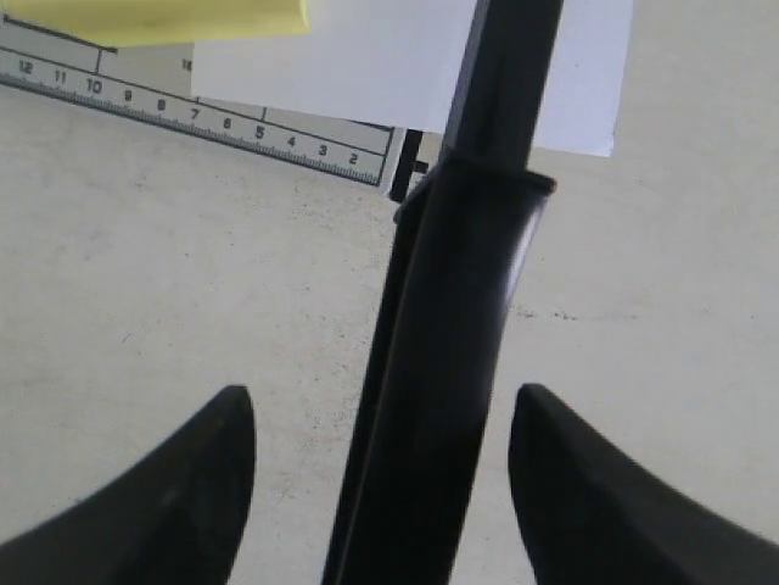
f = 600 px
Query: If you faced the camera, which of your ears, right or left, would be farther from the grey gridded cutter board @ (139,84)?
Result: left
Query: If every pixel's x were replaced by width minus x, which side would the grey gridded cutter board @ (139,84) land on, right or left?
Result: right
